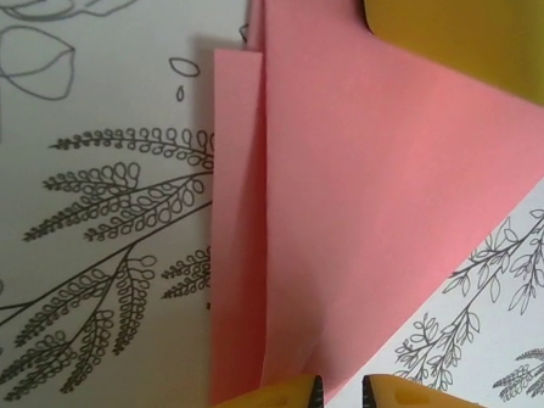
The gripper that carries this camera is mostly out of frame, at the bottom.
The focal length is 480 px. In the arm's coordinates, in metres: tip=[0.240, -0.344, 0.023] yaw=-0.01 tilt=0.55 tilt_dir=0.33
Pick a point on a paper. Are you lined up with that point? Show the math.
Paper: at (398, 158)
Where the gripper would land: (326, 377)
Gap right in the image ≈ 0.017 m
Gap up in the image ≈ 0.044 m
Image right, in the arm's axes = (cos(yaw), sin(yaw)) = (cos(-0.01), sin(-0.01)) = (1.000, -0.010)
Image up, in the arm's axes = (-sin(yaw), cos(yaw)) = (0.010, 1.000)
Move = gap right × image right + gap up × image up = 0.017 × (1.000, -0.010) + 0.044 × (0.010, 1.000) = (0.017, 0.044) m
Target = tip + move = (0.240, -0.344) + (0.017, 0.044) = (0.257, -0.300) m
Length of the move = √(0.017² + 0.044²) = 0.047 m
Lined up (within 0.02 m)? 0.047 ≥ 0.02, so no
